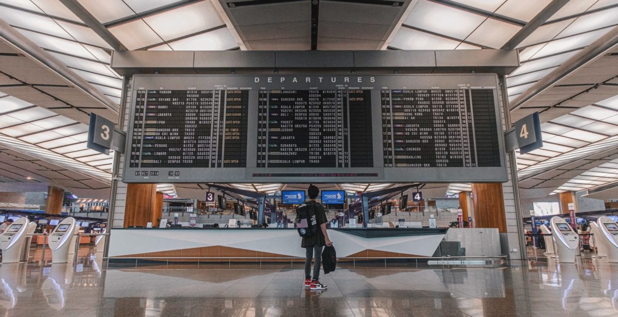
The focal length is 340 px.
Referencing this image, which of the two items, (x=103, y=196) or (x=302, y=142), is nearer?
(x=302, y=142)

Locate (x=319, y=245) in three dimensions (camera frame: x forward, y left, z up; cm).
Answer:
(509, -16, -128)

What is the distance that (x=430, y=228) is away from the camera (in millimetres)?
9117

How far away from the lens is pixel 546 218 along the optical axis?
30641 millimetres

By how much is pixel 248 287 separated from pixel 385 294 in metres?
1.92

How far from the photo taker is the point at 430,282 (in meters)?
5.54

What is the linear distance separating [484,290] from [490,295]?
13.6 inches

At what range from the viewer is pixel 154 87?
8.35 metres

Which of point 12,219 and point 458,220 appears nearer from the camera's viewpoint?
point 458,220

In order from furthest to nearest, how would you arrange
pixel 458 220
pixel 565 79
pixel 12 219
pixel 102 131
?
pixel 12 219, pixel 458 220, pixel 565 79, pixel 102 131

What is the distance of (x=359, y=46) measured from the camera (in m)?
9.42

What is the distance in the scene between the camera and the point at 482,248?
30.6 feet

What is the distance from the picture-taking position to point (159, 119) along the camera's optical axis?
8.12 metres

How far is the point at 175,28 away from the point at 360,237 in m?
6.88

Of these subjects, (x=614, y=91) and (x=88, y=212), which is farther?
(x=88, y=212)

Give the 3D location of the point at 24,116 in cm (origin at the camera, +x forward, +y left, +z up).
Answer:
(1403, 1157, 170)

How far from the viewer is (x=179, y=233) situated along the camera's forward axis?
8.60 metres

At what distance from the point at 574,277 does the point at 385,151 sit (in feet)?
13.6

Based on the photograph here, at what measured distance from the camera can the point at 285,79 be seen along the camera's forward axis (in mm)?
8305

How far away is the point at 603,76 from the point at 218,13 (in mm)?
11200

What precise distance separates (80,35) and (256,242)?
22.0 ft

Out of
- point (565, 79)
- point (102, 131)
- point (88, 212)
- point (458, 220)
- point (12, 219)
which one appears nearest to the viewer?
point (102, 131)

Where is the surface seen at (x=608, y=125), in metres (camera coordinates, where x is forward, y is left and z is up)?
(15.07, -13.13, 1.44)
